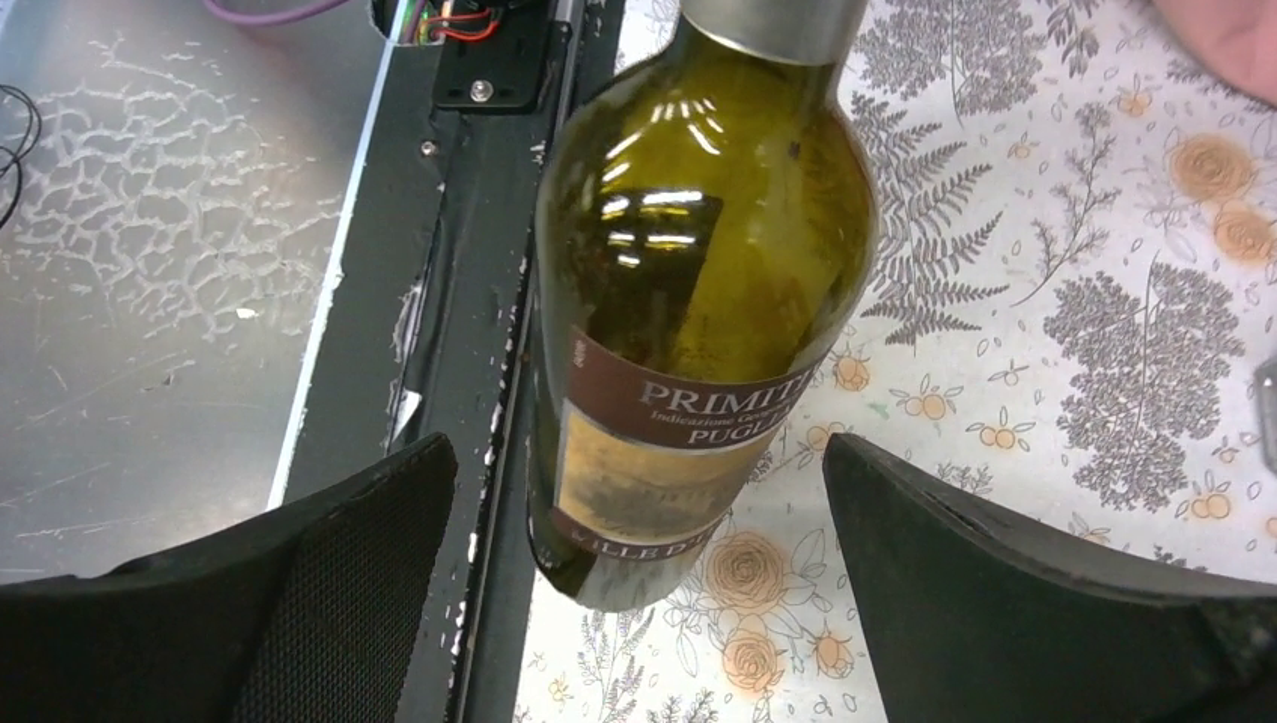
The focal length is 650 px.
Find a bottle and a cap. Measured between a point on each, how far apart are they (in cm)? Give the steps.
Bottle: pixel (707, 211), depth ≈ 11.1 cm
Cap: pixel (791, 30), depth ≈ 9.7 cm
Gap across the image ≈ 2.6 cm
Depth gap = 11.1 − 9.7 = 1.4 cm
Distance = √(gap across the image² + depth gap²) = √(2.6² + 1.4²) = 3.0 cm
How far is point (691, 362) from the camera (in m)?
0.126
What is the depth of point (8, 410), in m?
0.416
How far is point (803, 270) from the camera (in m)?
0.117
